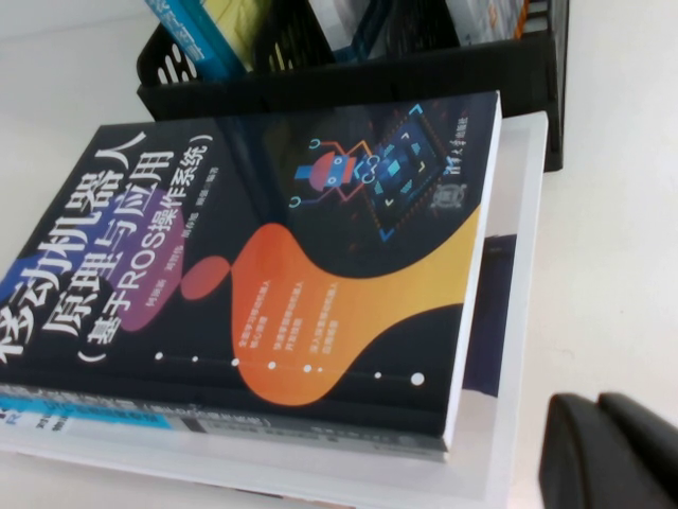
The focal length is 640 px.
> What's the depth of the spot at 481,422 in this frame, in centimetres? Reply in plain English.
The range from the camera to the spot at 481,422 is 25.2 cm.
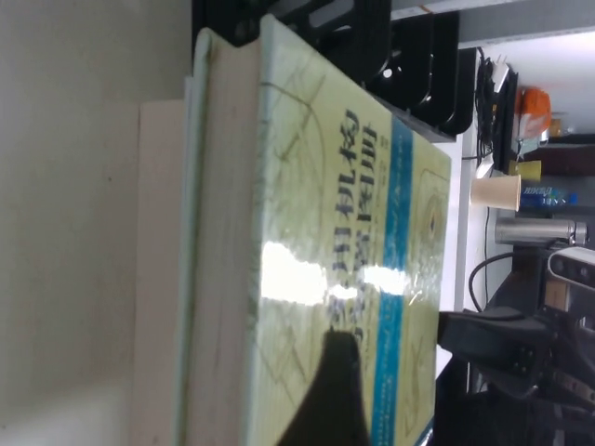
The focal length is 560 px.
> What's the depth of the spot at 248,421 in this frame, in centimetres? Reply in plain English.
The range from the camera to the spot at 248,421 is 15.0 cm.
